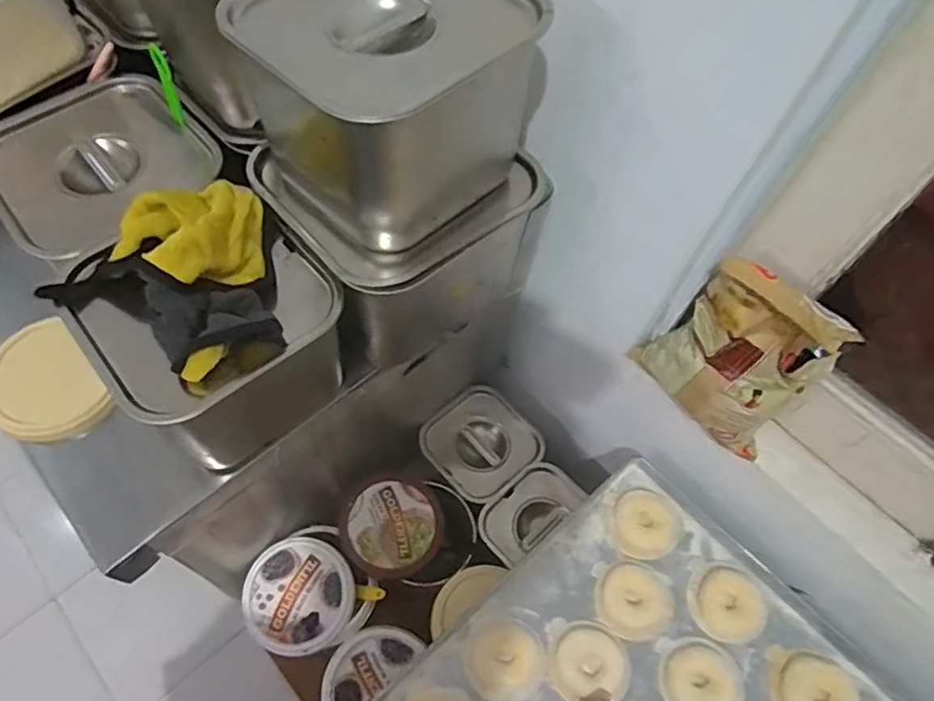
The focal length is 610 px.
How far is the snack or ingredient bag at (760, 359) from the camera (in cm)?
53.3
